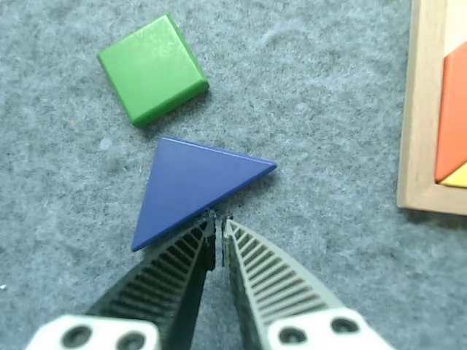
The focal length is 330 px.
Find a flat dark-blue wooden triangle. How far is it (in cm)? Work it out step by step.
Position in the image: (191, 186)
Endpoints: (163, 137), (205, 209)
Size in pixels = sqrt((205 - 163)^2 + (209 - 137)^2) = 83 px
Actual size ≈ 3.3 cm
Depth = focal length * actual size / size in pixels = 330 * 3.3 / 83 = 13.1 cm
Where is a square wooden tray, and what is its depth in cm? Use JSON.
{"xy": [421, 109], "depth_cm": 12.3}
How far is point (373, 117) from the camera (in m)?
0.133
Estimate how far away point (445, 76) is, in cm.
12.3
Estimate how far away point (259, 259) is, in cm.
9.9
